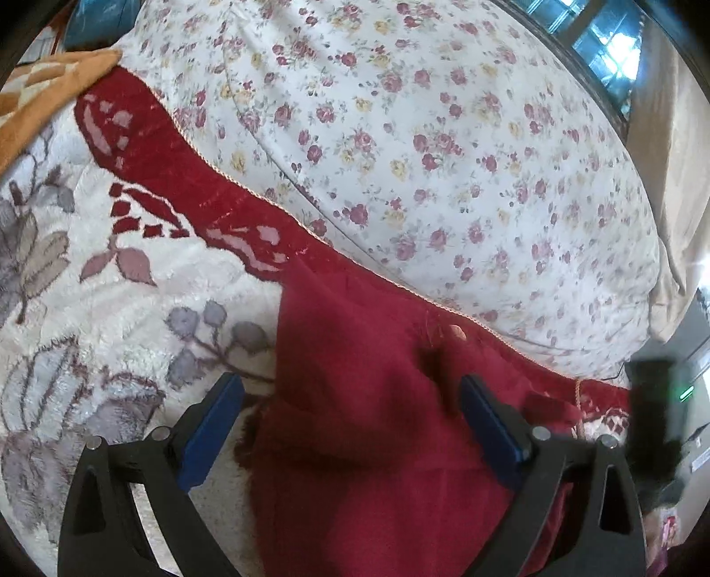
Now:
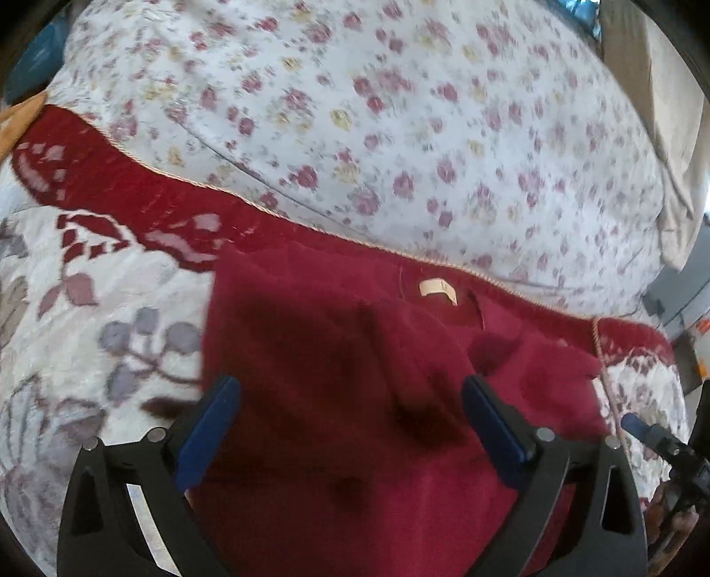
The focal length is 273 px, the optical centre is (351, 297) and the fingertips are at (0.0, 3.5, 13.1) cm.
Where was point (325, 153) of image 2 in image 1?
[379, 197]
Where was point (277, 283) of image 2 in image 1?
[342, 306]
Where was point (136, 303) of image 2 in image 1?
[205, 295]
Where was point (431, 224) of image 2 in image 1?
[454, 277]
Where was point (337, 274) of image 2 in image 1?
[382, 308]
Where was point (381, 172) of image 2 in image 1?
[423, 224]
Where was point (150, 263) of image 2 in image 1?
[218, 260]
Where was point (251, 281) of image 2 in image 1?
[326, 301]
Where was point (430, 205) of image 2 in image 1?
[456, 260]
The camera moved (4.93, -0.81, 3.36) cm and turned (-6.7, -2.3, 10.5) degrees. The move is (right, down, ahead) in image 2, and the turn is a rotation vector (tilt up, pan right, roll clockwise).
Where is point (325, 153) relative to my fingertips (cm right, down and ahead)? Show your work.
Same point in image 1: (379, 197)
Lens distortion: too large to triangulate
Depth ≈ 27.0 cm
Right of the camera ≈ -2.9 cm
Down from the camera ≈ -15.9 cm
From the fingertips = (right, down, depth) - fingertips = (-2.9, -15.9, 27.0) - (0.0, 3.5, 13.1) = (-2.9, -19.4, 13.9) cm
Would closing now pinch that exact spot? no
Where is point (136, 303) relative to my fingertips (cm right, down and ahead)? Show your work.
Same point in image 1: (205, 295)
Lens distortion: too large to triangulate
Depth ≈ 14.1 cm
Right of the camera ≈ -14.4 cm
Down from the camera ≈ 0.4 cm
From the fingertips = (right, down, depth) - fingertips = (-14.4, 0.4, 14.1) - (0.0, 3.5, 13.1) = (-14.4, -3.1, 1.0) cm
Would closing now pinch that exact spot? no
